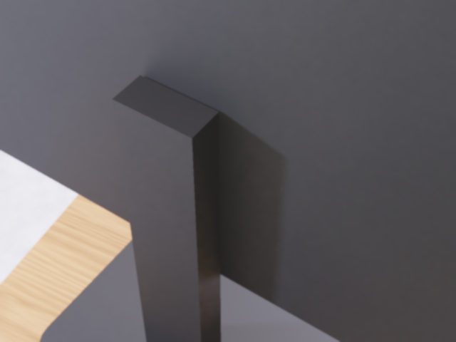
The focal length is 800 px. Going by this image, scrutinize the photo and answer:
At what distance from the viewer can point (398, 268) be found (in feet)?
1.42

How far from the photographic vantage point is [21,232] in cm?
183.1

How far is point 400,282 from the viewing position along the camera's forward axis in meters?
0.44

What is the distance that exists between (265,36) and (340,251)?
5.49 inches

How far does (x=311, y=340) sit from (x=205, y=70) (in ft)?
1.00

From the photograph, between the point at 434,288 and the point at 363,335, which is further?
the point at 363,335

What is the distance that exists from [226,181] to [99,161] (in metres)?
0.12

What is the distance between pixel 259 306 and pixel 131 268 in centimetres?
11.7

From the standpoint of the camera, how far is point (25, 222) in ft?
6.07

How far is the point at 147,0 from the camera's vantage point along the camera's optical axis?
1.362 feet

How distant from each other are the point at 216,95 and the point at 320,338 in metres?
0.29

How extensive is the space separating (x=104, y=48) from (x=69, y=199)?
147.5 centimetres

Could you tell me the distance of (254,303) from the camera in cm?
67.1

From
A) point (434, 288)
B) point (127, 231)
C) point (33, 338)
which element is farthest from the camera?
point (127, 231)

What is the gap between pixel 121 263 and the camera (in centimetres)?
69.9

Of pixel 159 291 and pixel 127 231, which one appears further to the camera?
pixel 127 231

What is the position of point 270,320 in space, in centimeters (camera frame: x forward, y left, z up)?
(66.0, -3.5, -12.4)

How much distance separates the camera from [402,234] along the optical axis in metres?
0.41

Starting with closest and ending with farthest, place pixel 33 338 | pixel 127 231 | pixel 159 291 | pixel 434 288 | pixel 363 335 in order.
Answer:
pixel 434 288
pixel 363 335
pixel 159 291
pixel 33 338
pixel 127 231

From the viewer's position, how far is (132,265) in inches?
27.48

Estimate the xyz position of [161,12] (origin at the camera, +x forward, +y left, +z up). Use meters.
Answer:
(0.415, 0.035, 0.083)

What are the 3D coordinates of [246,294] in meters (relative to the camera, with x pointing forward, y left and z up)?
(0.677, -0.015, -0.105)

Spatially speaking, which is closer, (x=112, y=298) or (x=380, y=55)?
(x=380, y=55)
